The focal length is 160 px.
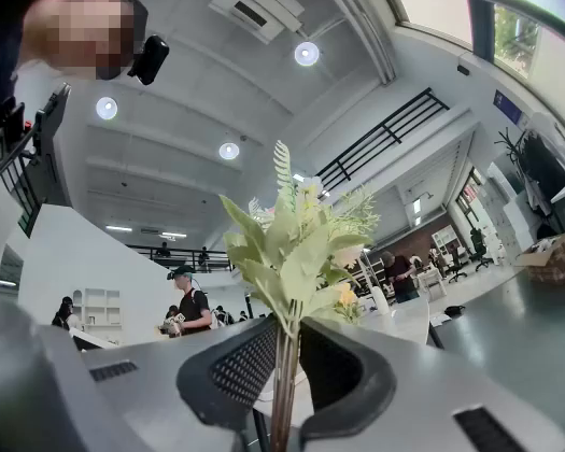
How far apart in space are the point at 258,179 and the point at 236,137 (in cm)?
157.6

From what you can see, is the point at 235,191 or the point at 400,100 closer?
the point at 400,100

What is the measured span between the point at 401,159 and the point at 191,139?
5.336 m

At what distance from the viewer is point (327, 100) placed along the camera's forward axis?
376.0 cm

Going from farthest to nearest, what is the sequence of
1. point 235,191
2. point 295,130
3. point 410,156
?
point 235,191 → point 295,130 → point 410,156

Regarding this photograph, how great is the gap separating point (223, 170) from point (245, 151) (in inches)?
42.88

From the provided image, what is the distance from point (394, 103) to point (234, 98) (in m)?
3.877

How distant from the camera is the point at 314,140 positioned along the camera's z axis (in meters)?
4.163

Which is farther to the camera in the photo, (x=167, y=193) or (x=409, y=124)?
(x=167, y=193)

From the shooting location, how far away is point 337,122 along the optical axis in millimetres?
3705

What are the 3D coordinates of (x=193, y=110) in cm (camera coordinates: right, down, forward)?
(-239.0, -309.0, 359.1)

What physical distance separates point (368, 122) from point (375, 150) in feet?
3.039

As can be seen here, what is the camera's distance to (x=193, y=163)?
4914mm

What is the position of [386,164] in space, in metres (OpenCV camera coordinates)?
(1.791, -1.101, 2.434)

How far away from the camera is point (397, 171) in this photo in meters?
2.356

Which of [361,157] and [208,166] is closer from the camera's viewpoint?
[361,157]

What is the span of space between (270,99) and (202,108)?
182.6cm

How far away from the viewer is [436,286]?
10.315 feet

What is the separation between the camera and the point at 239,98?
3682mm

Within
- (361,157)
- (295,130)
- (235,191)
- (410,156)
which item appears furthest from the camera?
(235,191)

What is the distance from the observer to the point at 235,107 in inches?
152.10

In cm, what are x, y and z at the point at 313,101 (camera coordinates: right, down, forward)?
(85.0, -360.2, 404.6)

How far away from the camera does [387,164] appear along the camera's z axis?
242.8 centimetres
